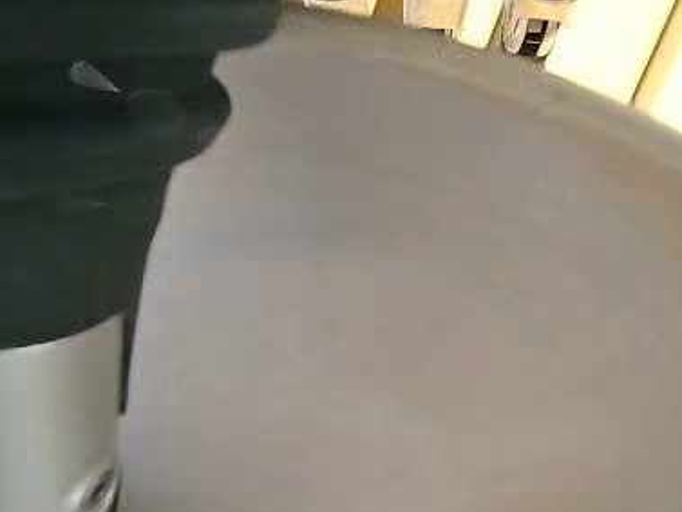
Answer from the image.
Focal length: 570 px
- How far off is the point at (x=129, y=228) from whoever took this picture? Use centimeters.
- 6.6 centimeters
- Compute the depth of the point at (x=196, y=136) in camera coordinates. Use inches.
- 2.5 inches
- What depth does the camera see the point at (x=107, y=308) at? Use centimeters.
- 6.9 centimeters
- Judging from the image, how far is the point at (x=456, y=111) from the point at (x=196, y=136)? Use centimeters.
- 5.7 centimeters
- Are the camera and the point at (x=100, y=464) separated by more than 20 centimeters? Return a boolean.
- False
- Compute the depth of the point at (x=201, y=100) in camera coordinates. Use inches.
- 2.5 inches
